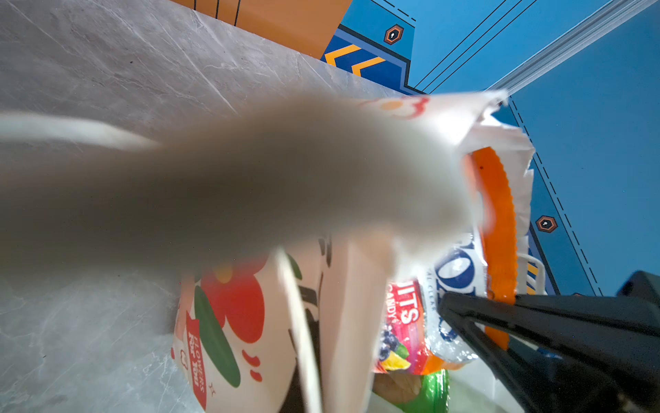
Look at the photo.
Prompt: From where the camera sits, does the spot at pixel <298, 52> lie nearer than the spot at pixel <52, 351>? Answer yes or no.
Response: No.

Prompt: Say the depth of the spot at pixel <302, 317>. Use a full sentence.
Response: The spot at pixel <302, 317> sits 0.092 metres from the camera.

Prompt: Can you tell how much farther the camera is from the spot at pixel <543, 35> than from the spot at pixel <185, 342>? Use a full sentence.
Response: The depth of the spot at pixel <543, 35> minus the depth of the spot at pixel <185, 342> comes out to 0.409 metres.

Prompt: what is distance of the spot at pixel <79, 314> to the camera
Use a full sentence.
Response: Looking through the camera, the spot at pixel <79, 314> is about 0.234 metres away.

